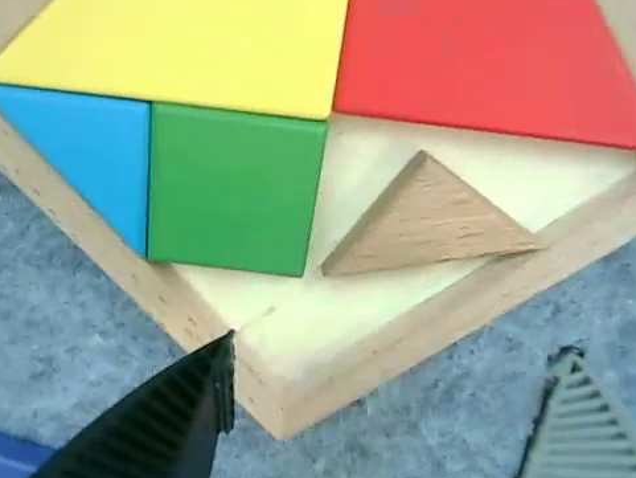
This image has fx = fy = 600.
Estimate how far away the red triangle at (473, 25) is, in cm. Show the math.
Actual size ≈ 4.9 cm
Opposite edges: (348, 10), (617, 43)
Apparent size = sqrt((617 - 348)^2 + (43 - 10)^2) = 271 px
Depth = focal length * actual size / apparent size = 600 * 4.9 / 271 = 10.8 cm
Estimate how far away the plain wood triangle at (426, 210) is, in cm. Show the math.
Actual size ≈ 2.5 cm
Opposite edges: (419, 152), (433, 262)
Apparent size = sqrt((433 - 419)^2 + (262 - 152)^2) = 111 px
Depth = focal length * actual size / apparent size = 600 * 2.5 / 111 = 13.5 cm
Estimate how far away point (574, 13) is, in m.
0.106
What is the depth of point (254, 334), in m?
0.150
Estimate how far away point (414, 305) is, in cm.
14.3
